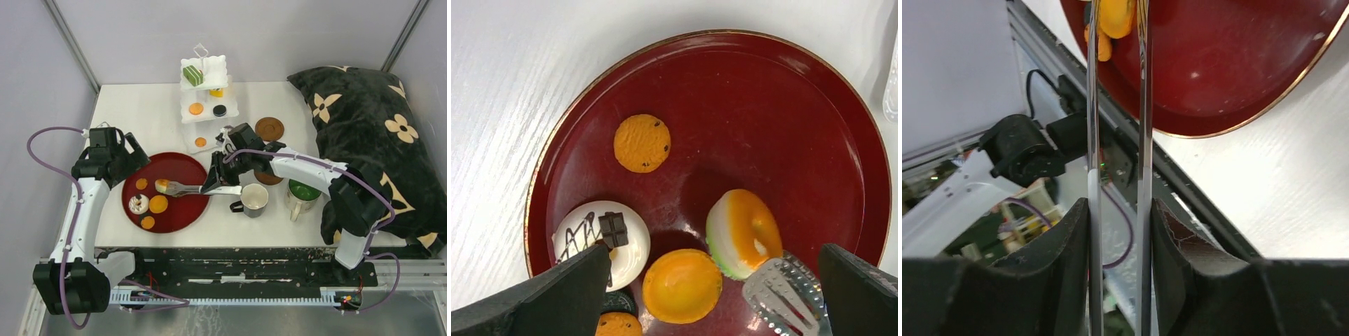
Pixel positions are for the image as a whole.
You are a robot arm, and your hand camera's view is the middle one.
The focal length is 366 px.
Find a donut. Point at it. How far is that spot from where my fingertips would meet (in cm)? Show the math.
Where the fingertips would meet: at (712, 250), depth: about 14.9 cm
Donut: at (743, 233), depth: about 25.1 cm
Forward = object depth - fingertip depth = 25.1 - 14.9 = 10.2 cm
Right of the fingertips: about 1.9 cm
Down from the fingertips: about 0.1 cm
Total distance = sqrt(forward^2 + right^2 + down^2) = sqrt(10.2^2 + 1.9^2 + 0.1^2) = 10.4 cm
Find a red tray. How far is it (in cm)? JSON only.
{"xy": [759, 110], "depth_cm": 29.5}
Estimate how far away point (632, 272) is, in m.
0.266
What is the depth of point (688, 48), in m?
0.263
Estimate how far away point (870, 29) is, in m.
0.309
